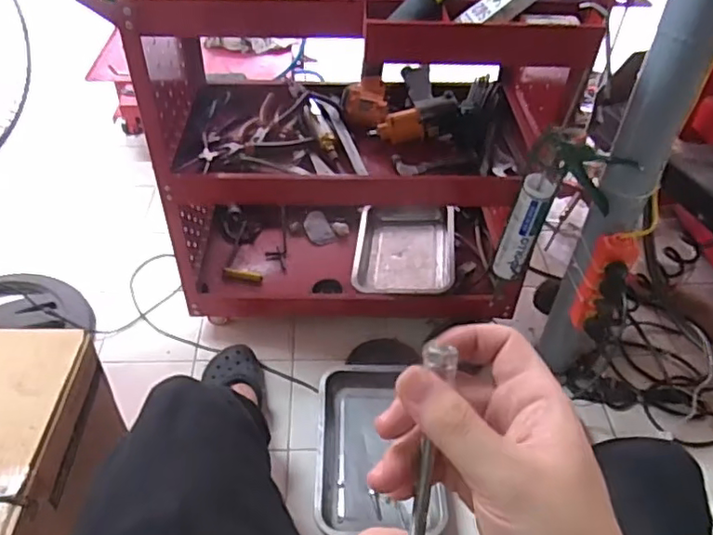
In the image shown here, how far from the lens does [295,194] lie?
57.77 inches

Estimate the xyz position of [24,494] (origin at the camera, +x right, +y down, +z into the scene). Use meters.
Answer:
(-0.304, 0.208, 0.548)

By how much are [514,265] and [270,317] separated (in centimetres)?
53.8

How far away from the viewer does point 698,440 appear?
1152 mm

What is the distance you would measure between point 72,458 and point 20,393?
0.089m

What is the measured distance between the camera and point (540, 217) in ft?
3.341

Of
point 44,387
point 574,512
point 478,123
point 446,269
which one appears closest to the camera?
point 574,512

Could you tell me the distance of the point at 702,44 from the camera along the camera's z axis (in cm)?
78.3

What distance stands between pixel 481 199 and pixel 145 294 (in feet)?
2.736

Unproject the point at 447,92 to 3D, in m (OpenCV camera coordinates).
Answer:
(0.186, -0.360, 1.216)

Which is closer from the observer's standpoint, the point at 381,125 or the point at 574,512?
the point at 574,512

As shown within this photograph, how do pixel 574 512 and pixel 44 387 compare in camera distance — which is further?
pixel 44 387

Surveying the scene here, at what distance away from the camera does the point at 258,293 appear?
131.7 centimetres

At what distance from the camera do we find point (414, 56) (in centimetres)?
125.8

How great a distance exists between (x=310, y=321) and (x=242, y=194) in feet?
1.211

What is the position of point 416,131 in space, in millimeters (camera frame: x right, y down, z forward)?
(117, -266, 1157)

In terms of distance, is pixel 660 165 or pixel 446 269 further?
pixel 446 269

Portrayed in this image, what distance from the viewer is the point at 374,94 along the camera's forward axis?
48.55 inches

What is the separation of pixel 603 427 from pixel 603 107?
2.412ft

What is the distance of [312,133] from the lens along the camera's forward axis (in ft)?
3.862

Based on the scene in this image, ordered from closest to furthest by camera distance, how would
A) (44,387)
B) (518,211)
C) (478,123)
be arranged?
(44,387) < (518,211) < (478,123)

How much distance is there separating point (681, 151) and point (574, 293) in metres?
0.444

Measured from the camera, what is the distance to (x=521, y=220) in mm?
1032
